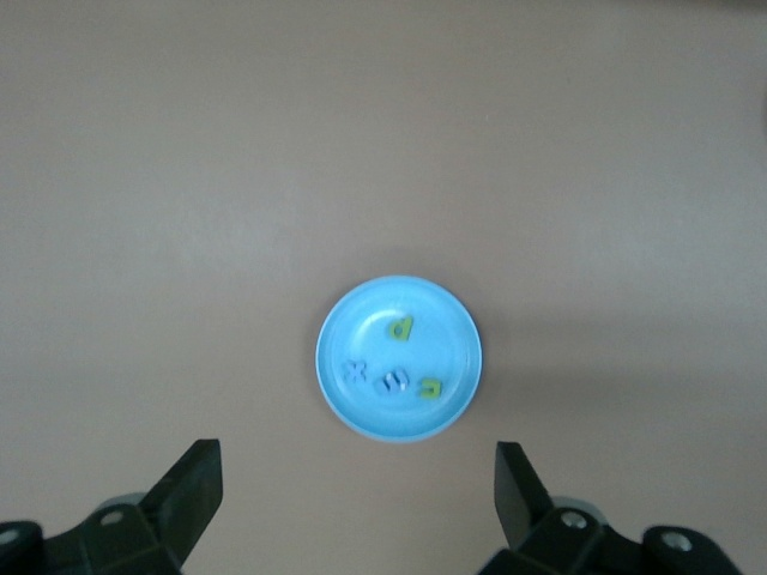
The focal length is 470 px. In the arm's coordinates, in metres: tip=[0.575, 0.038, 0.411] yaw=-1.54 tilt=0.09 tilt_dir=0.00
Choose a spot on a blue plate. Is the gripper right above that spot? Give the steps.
Blue plate: at (398, 346)
Going straight down, the gripper lands at: (379, 343)
Error right in the image: about 0.024 m
Error up in the image: about -0.005 m
Image right, in the arm's axes = (cos(yaw), sin(yaw)) = (cos(-1.54), sin(-1.54)) = (0.031, -1.000)
Image up, in the arm's axes = (-sin(yaw), cos(yaw)) = (1.000, 0.031)
Move = error right * image right + error up * image up = 0.024 * (0.031, -1.000) + (-0.005) * (1.000, 0.031) = (-0.004, -0.024) m
Target = tip + move = (0.575, 0.038) + (-0.004, -0.024) = (0.571, 0.014) m
Distance to move = sqrt((-0.004)^2 + (-0.024)^2) = 0.024 m
Lined up (within 0.02 m)? 0.024 >= 0.02, so no
